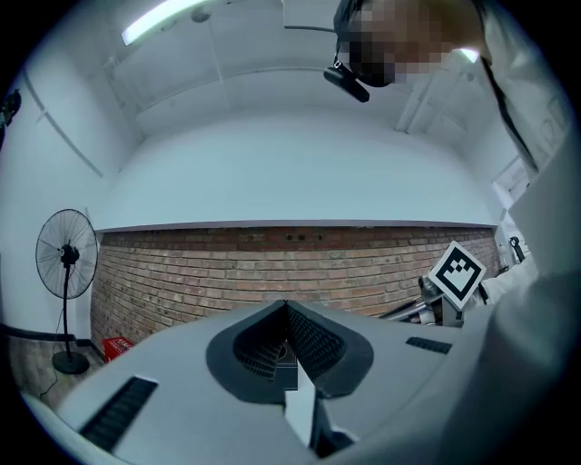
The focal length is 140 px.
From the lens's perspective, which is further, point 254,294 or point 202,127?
point 202,127

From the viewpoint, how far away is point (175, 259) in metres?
0.84

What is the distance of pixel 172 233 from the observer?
923 mm

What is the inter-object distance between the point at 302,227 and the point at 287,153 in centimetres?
61.5

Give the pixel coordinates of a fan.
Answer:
(66, 256)

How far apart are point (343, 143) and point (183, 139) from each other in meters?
1.83

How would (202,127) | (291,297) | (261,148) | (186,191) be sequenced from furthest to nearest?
(202,127) → (261,148) → (186,191) → (291,297)

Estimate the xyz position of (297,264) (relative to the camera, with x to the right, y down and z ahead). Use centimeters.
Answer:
(4.0, 19.9, 82.7)

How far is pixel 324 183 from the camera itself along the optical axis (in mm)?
890

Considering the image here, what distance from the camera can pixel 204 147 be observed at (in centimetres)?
110.6

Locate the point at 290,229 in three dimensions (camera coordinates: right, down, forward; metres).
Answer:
(-0.005, -0.021, 0.921)

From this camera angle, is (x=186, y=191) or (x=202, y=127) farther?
(x=202, y=127)

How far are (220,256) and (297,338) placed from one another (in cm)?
90.0

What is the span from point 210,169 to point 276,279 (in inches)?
39.38

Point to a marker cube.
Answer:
(457, 270)

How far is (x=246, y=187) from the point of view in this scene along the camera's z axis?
0.88 m

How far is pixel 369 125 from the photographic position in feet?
4.24

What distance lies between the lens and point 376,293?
745mm

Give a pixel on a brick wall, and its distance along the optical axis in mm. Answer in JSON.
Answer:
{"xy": [227, 268], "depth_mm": 819}

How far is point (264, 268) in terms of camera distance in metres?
0.82
